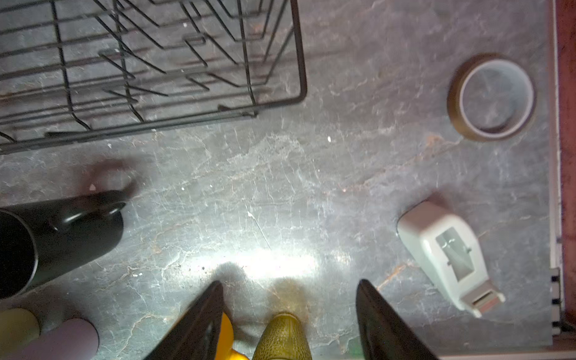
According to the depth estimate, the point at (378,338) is 7.2 cm from the camera.
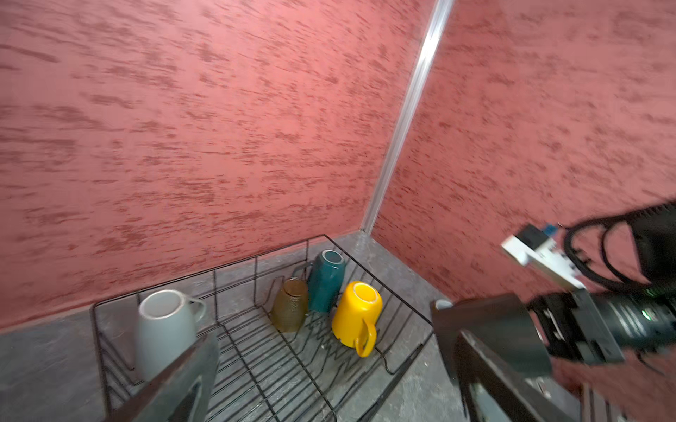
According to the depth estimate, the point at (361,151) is 78.3 cm from the camera.
